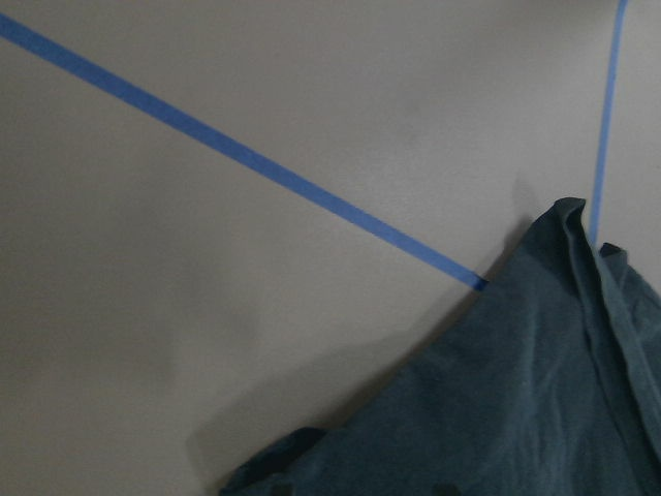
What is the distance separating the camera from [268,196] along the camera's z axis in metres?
0.250

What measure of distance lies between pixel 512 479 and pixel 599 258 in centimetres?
16.9

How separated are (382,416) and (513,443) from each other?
9.0cm

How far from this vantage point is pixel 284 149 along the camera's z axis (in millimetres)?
259

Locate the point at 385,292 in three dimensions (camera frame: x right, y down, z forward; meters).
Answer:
(0.031, 0.024, 0.273)

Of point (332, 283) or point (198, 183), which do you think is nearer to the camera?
point (198, 183)

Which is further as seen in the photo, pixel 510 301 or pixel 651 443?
pixel 651 443

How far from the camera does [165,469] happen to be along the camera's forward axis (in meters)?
0.206

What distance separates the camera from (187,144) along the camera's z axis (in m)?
0.235

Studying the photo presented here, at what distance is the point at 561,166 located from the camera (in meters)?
0.360

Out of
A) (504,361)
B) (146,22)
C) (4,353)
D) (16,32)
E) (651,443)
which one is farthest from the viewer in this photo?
(651,443)

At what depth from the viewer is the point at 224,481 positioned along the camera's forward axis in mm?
216

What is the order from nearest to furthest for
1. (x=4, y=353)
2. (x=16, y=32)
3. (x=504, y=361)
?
1. (x=4, y=353)
2. (x=16, y=32)
3. (x=504, y=361)

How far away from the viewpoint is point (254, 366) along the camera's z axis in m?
0.232

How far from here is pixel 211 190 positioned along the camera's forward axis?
0.237m

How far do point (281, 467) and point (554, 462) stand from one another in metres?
0.178

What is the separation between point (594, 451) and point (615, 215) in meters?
0.180

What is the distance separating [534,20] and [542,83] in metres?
0.056

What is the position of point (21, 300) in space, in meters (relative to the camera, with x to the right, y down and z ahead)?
(-0.125, 0.020, 0.194)

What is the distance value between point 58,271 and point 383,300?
0.161m

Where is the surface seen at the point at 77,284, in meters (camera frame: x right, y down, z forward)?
(-0.107, 0.014, 0.204)

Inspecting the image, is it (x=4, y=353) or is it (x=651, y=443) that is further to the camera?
(x=651, y=443)

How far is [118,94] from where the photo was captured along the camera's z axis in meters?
0.224
